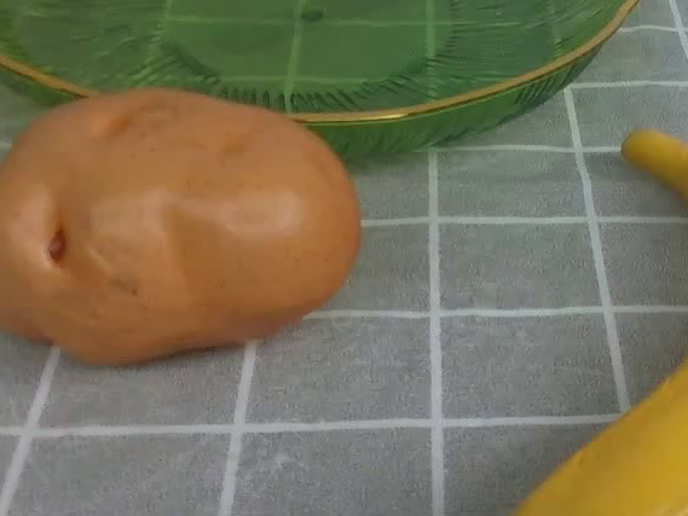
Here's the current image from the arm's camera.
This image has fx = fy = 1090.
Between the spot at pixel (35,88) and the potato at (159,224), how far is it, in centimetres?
10.9 cm
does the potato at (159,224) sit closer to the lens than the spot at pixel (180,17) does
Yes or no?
yes
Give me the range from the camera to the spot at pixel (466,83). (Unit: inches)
15.2 in
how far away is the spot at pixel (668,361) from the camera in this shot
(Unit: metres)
0.283 m
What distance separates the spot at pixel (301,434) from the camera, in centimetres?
27.5 cm
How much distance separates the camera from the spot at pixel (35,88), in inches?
13.6 in
